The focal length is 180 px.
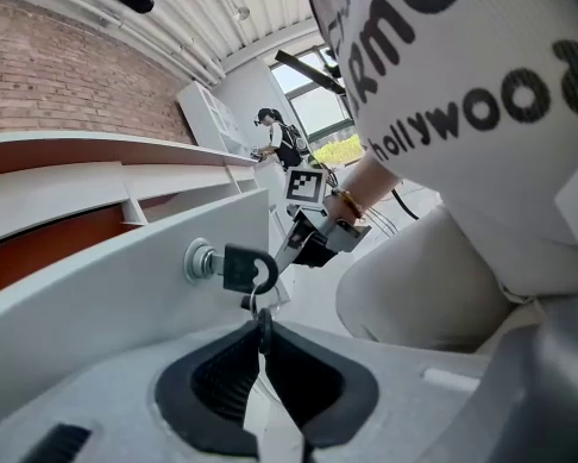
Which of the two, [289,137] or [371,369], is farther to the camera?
[289,137]

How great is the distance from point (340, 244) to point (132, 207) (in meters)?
0.366

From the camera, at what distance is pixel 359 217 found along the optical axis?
305mm

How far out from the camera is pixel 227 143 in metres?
1.884

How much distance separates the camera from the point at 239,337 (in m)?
0.079

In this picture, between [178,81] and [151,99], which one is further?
[178,81]

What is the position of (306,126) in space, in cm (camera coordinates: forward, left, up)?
(291.9, -34.0, 183.2)

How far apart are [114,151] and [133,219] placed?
0.123 m

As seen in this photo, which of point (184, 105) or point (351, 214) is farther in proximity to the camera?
point (184, 105)

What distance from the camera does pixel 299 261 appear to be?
32.7cm

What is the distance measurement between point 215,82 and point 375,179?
3.312 meters

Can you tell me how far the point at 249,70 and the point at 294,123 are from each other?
49.04 inches

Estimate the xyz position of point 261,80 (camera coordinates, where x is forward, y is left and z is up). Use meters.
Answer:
(2.451, 0.385, 2.526)

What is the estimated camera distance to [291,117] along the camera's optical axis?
264.0 centimetres

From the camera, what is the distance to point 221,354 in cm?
6.5

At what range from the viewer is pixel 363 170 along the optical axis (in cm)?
28.8

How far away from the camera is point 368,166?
284 mm
